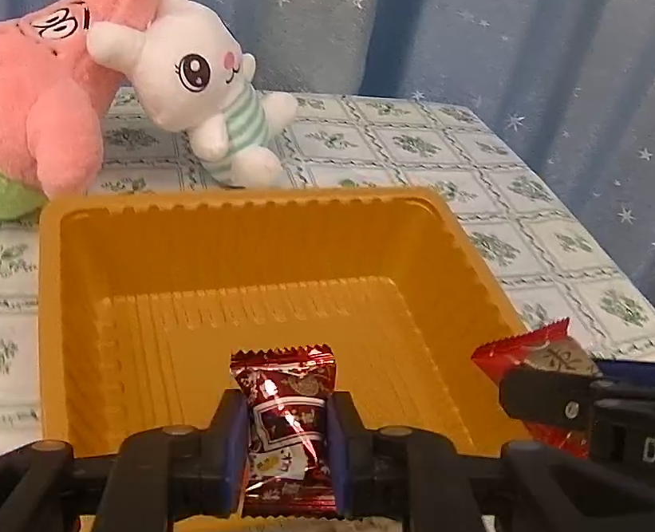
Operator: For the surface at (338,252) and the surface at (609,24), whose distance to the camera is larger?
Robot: I'd go with the surface at (609,24).
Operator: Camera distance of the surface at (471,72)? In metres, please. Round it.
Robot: Roughly 0.77 meters from the viewpoint.
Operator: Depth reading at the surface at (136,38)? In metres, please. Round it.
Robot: It's roughly 0.39 meters from the lens.
